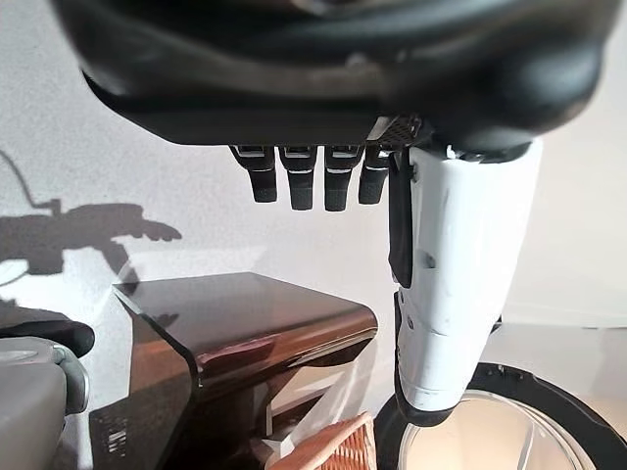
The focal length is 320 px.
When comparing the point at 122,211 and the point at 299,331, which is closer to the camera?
the point at 299,331

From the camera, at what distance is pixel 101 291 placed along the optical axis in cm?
57.4

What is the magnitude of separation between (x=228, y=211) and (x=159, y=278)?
21.6cm

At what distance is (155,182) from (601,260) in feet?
6.140

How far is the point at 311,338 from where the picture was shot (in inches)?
16.34

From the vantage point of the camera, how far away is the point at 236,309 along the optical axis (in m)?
0.465

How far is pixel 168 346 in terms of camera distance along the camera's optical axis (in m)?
0.352

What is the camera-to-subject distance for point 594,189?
1.453 metres

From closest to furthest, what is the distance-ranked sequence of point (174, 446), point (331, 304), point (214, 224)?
point (174, 446)
point (331, 304)
point (214, 224)

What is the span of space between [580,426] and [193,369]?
0.615m

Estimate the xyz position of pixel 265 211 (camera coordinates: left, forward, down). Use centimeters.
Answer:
(15.2, 84.4, -5.6)

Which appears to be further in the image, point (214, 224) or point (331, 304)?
point (214, 224)

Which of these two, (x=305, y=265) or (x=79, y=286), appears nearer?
(x=79, y=286)

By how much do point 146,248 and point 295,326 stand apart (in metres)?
0.396

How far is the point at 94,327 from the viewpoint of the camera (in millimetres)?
559

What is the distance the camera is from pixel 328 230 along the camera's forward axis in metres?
1.010

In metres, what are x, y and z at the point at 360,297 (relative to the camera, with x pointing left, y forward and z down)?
(-0.132, 1.097, 0.226)

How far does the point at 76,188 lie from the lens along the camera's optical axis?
56.2 cm

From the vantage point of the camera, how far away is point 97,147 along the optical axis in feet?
1.932

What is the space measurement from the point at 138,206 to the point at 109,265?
12.6 centimetres

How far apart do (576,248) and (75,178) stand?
196.6 cm

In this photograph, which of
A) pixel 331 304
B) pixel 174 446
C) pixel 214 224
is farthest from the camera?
pixel 214 224

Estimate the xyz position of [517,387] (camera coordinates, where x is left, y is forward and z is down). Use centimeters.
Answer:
(-37.3, 60.0, 29.5)
